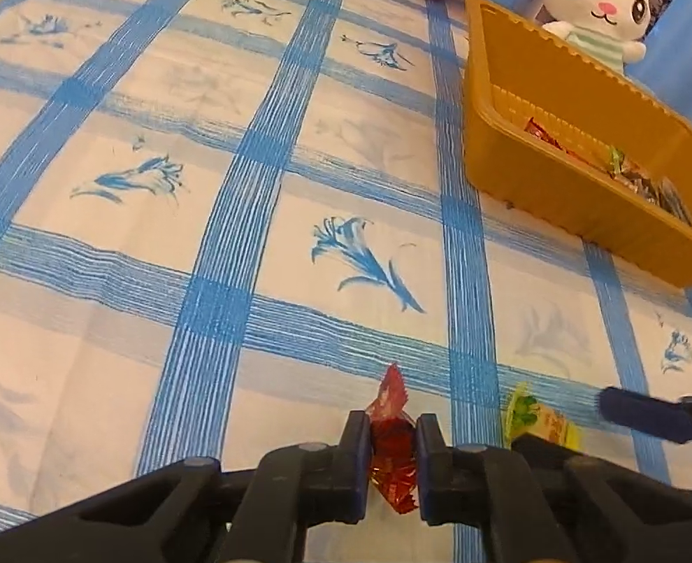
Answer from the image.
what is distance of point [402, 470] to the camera Close to 14.6 centimetres.
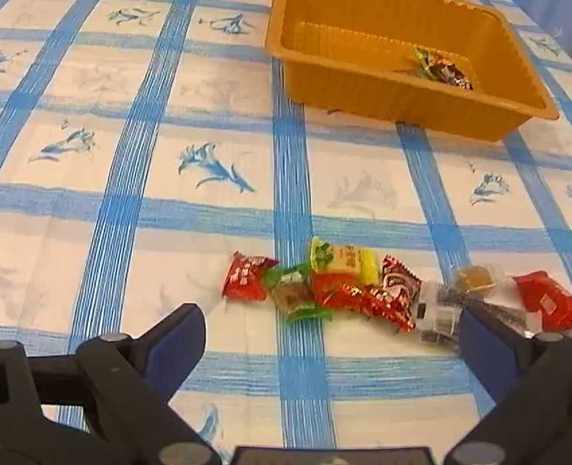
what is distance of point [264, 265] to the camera Close to 30.9 centimetres.
